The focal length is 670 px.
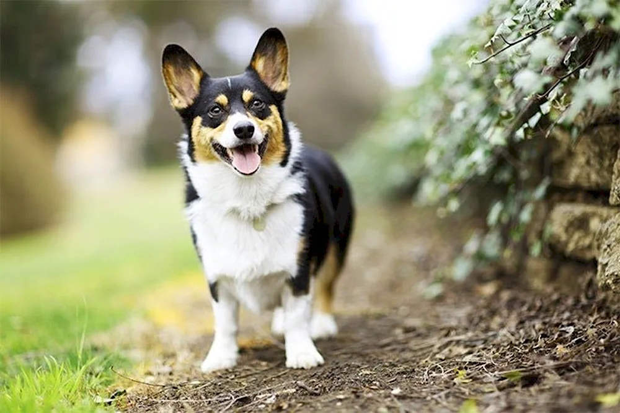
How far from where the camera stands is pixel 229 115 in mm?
3252

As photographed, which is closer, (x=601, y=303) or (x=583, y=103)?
(x=583, y=103)

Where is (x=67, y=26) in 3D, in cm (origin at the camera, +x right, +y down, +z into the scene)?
(-495, -368, 1380)

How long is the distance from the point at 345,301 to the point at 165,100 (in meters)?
17.6

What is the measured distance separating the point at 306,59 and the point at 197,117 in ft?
52.0

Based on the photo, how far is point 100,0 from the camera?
821 inches

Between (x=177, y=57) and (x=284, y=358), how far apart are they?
65.2 inches

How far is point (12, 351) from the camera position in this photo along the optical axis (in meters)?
3.61

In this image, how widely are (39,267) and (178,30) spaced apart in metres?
14.6

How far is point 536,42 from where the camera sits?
8.09ft

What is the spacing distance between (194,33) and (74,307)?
17.9 metres

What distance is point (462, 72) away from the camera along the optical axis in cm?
391

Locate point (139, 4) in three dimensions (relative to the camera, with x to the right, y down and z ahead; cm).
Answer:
(-539, -638, 2130)

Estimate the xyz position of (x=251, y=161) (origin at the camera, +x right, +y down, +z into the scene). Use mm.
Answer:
(-279, -216, 3215)

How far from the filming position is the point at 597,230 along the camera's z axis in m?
3.28

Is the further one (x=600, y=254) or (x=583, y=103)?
(x=600, y=254)

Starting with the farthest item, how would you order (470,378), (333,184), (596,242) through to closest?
(333,184)
(596,242)
(470,378)

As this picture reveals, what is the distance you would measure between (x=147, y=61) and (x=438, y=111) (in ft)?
62.6

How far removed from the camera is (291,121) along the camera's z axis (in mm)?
3756

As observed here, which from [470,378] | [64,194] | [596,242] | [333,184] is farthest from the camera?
[64,194]

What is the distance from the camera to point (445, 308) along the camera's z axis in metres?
4.17

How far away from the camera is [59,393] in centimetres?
271

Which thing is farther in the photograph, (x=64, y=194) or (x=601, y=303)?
(x=64, y=194)
